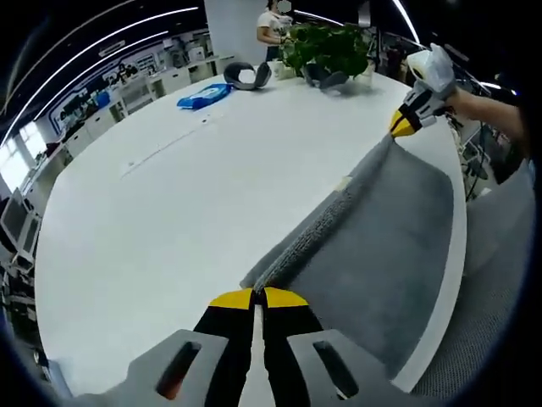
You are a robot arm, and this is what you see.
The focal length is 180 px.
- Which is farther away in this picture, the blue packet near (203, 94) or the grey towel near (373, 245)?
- The blue packet.
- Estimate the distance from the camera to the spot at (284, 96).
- Approximately 45.6 cm.
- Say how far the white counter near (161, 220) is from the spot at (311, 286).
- Approximately 19.7 cm.
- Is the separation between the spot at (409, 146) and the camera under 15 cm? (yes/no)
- No.
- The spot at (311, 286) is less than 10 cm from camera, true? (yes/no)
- No.
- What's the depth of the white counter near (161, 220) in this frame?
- Approximately 21.0 cm.
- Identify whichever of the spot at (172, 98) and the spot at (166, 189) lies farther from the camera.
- The spot at (172, 98).
